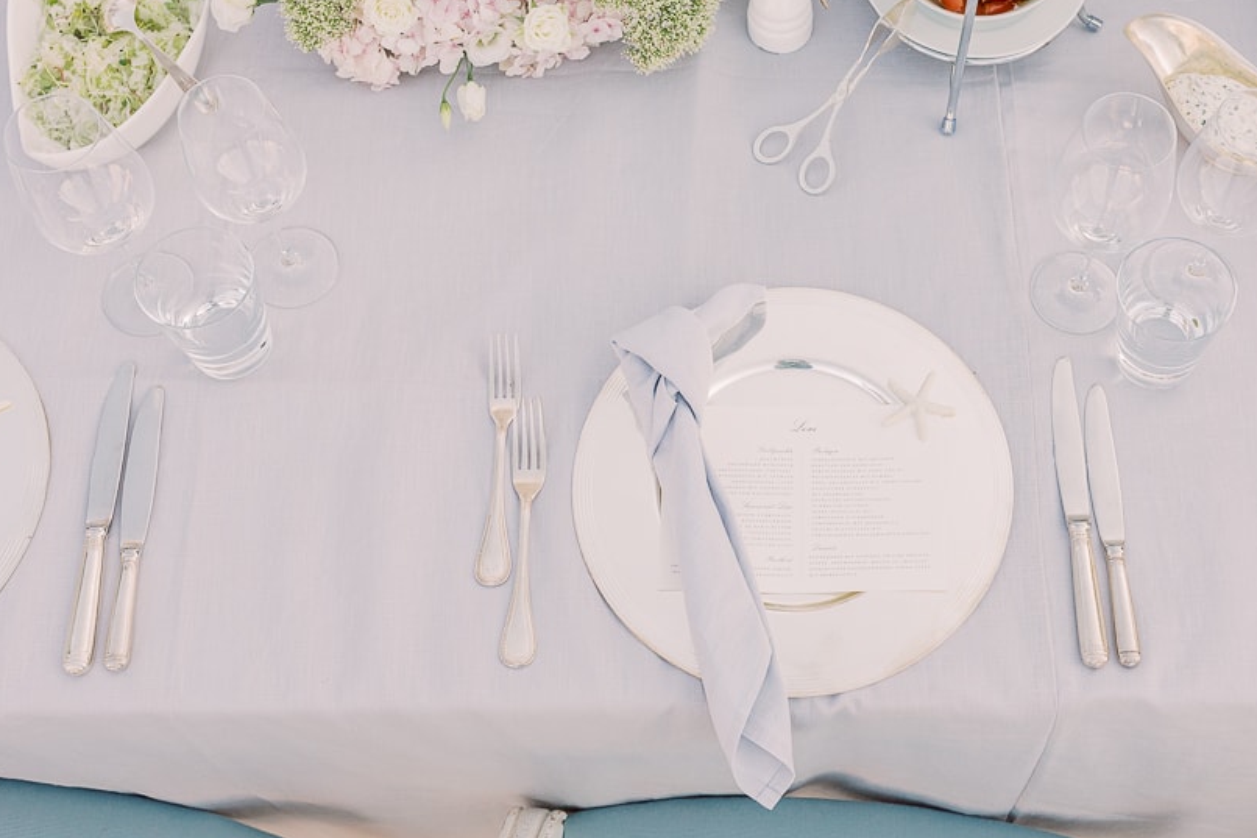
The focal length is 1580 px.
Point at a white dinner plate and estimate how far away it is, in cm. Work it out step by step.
Position in the image: (828, 379)
Edge pixels: (580, 554), (1003, 440)
Size in the image = sqrt((1003 - 580)**2 + (554 - 440)**2) = 438 px
Actual size ~ 32.5 cm
Distance = focal length * actual size / size in the image = 1580 * 32.5 / 438 = 117.2 cm
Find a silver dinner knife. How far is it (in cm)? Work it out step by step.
Position in the image: (97, 520)
Edge pixels: (75, 673), (127, 362)
Size in the image = sqrt((127 - 75)**2 + (673 - 362)**2) = 315 px
Actual size ~ 23.0 cm
Distance = focal length * actual size / size in the image = 1580 * 23.0 / 315 = 115.4 cm
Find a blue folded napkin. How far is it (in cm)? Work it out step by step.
Position in the image: (710, 536)
Edge pixels: (666, 309), (769, 806)
Size in the image = sqrt((769 - 666)**2 + (806 - 309)**2) = 508 px
Actual size ~ 35.7 cm
Distance = focal length * actual size / size in the image = 1580 * 35.7 / 508 = 111.0 cm
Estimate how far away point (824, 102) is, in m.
1.349
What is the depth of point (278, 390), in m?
1.225
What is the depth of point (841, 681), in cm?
111.9
